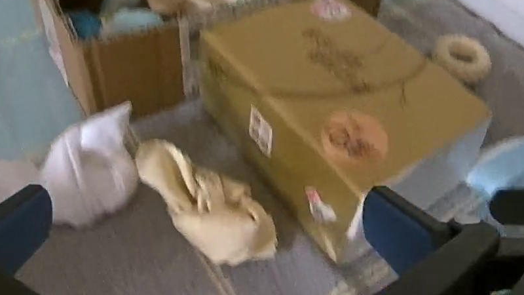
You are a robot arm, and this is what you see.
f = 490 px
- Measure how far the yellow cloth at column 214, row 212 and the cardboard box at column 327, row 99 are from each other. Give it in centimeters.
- 7.1 centimetres
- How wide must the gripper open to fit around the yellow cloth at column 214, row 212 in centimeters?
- 3.4 centimetres
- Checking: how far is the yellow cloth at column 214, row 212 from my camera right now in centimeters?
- 21.2 centimetres
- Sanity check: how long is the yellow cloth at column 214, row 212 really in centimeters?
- 7.7 centimetres
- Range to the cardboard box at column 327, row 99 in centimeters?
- 21.3 centimetres
